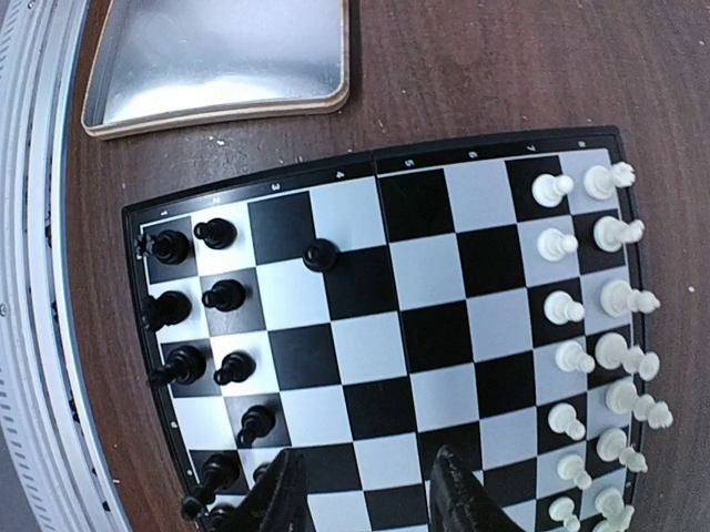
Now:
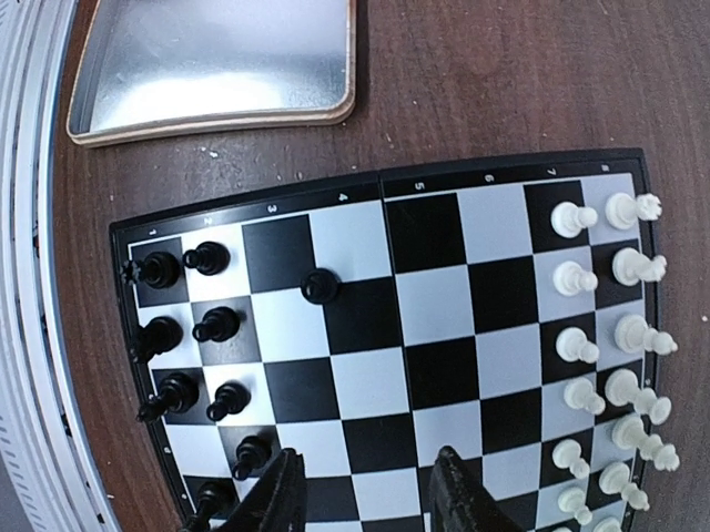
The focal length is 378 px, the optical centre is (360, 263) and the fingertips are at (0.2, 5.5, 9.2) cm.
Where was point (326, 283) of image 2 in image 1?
[326, 251]
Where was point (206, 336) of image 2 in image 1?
[214, 303]
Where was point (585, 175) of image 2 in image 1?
[562, 151]
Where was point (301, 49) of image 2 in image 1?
[299, 47]
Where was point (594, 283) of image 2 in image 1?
[574, 244]
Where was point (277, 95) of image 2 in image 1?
[278, 88]
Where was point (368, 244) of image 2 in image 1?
[364, 215]
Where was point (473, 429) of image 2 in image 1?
[468, 392]
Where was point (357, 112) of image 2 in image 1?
[352, 101]
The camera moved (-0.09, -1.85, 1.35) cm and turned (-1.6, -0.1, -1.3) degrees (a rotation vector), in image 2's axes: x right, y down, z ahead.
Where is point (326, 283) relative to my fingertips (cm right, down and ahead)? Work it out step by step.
Match in image 1: (326, 251)
Lens distortion: small
Corrected for the turn = (326, 251) rotated by (1.6, 0.1, 1.3) degrees = (327, 240)
Shift in y = 240 − 283 = -43 px
Pixels from centre = 240 − 263 = -23 px
Depth = (focal length × move down − pixels from centre × move ahead) ÷ shift = (378 × (-1.85) − (-23) × 1.35) ÷ (-43) = (-699.3 − (-31.05)) ÷ (-43) = -668.25 ÷ (-43) = 15.5 cm
Right of the camera = (x − centre x) × depth ÷ focal length = (326 − 360) × 15.5 ÷ 378 = -1.4 cm
Down from the camera = (y − centre y) × depth ÷ focal length = (283 − 263) × 15.5 ÷ 378 = 0.8 cm
Offset = (right, down, depth) − fingertips = (-1.4, 0.8, 15.5) − (0.2, 5.5, 9.2) = (-1.6, -4.7, 6.3) cm
If I closed now, would that point be between the fingertips? no
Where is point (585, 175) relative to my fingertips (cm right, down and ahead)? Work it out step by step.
Match in image 1: (562, 151)
Lens distortion: too large to triangulate
Estimated depth ≈ 15.4 cm
Right of the camera ≈ 10.6 cm
Down from the camera ≈ -4.2 cm
Offset = (right, down, depth) − fingertips = (10.6, -4.2, 15.4) − (0.2, 5.5, 9.2) = (10.4, -9.7, 6.2) cm
If I closed now, would that point be between the fingertips? no
